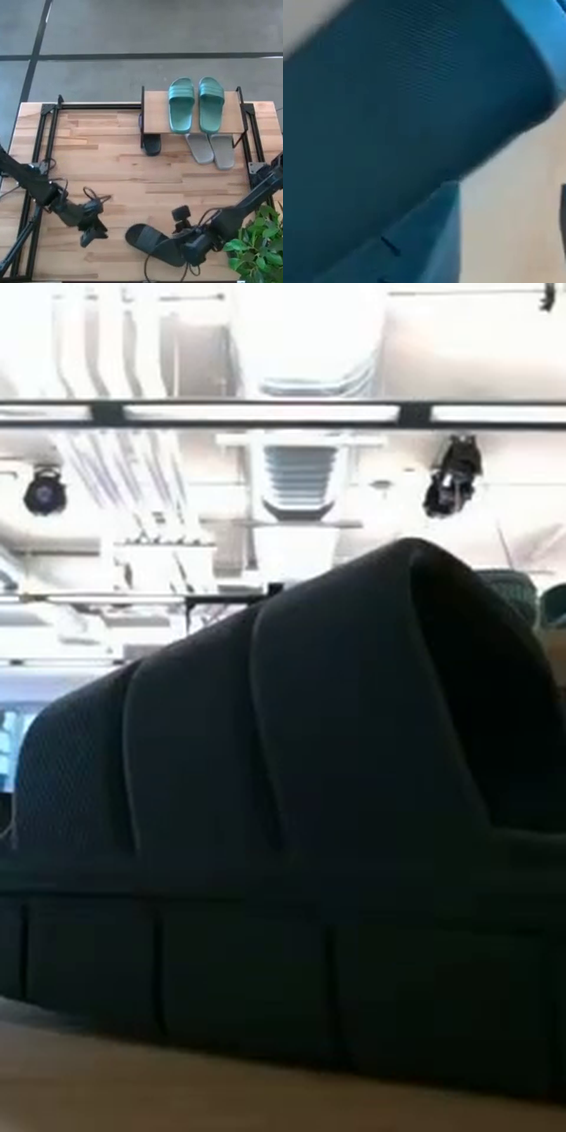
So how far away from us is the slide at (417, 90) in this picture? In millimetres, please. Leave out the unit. 156
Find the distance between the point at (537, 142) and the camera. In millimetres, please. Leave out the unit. 197
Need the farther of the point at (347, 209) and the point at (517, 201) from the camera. point at (517, 201)
